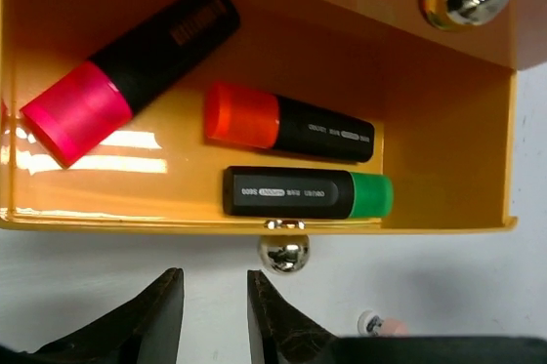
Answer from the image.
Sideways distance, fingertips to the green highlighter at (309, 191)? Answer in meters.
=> Right 0.047 m
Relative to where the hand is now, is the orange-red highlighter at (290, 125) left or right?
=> Right
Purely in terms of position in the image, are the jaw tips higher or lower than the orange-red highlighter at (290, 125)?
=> Lower
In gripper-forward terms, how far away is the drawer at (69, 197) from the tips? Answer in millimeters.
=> Approximately 33 mm
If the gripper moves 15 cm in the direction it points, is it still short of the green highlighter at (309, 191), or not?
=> No
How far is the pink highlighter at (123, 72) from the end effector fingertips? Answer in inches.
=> Approximately 3.5 in
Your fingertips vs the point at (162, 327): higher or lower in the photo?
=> Higher
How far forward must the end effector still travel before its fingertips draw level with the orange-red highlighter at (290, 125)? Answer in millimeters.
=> Approximately 82 mm
